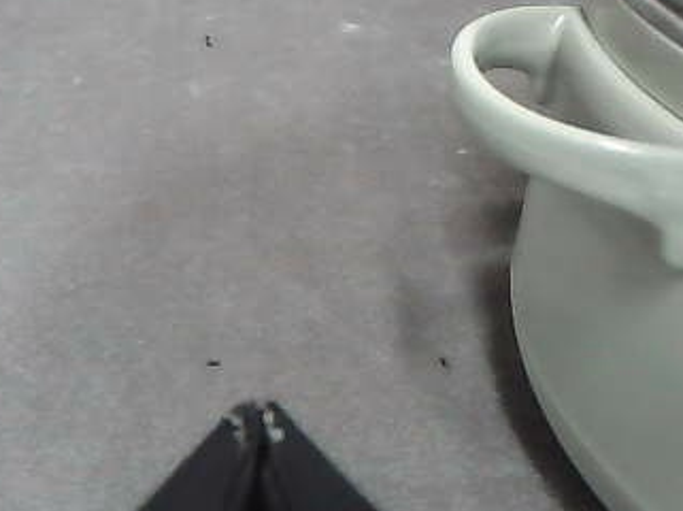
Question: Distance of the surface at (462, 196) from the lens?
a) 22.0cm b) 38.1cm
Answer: b

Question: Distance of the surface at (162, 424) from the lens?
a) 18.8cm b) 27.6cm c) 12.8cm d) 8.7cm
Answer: b

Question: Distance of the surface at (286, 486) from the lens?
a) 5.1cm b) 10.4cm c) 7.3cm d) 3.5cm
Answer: b

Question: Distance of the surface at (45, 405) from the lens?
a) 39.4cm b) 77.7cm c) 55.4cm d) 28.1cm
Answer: d

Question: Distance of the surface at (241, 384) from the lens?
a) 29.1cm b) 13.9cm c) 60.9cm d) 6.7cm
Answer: a

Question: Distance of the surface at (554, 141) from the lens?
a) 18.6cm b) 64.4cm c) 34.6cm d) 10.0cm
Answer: a

